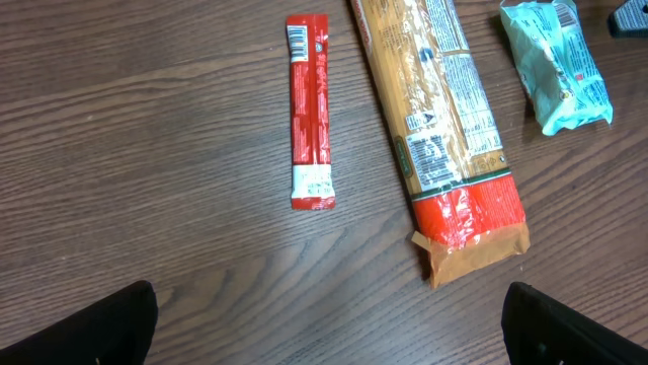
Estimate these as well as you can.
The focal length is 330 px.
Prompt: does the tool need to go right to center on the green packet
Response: yes

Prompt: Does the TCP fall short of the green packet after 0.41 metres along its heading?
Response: no

